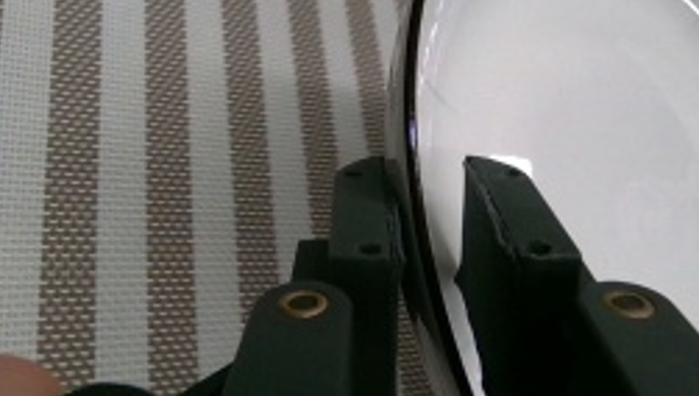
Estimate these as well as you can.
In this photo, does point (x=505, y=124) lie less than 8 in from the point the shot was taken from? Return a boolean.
true
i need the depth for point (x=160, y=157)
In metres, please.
Close to 0.158 m.
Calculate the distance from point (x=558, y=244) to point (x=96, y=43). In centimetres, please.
The distance is about 13.4 cm.
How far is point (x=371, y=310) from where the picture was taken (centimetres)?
Point (x=371, y=310) sits about 7.6 cm away.
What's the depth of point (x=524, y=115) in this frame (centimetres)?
It's roughly 15.5 cm from the lens.
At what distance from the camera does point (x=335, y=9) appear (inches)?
About 8.2 in from the camera.
